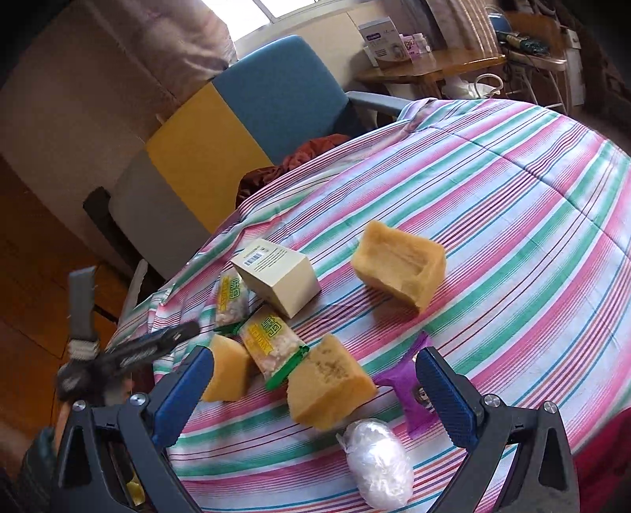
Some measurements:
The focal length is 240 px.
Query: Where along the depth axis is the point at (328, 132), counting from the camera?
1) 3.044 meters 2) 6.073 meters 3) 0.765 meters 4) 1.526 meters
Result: 3
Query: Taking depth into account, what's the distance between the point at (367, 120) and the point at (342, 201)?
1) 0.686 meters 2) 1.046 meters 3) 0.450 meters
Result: 1
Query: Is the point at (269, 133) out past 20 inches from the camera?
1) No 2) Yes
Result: 2
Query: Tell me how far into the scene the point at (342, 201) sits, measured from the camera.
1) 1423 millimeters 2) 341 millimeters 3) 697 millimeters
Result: 2
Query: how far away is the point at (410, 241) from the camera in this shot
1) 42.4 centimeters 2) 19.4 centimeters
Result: 2
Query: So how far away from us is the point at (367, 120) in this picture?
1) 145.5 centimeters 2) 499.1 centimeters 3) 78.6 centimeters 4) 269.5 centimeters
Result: 3
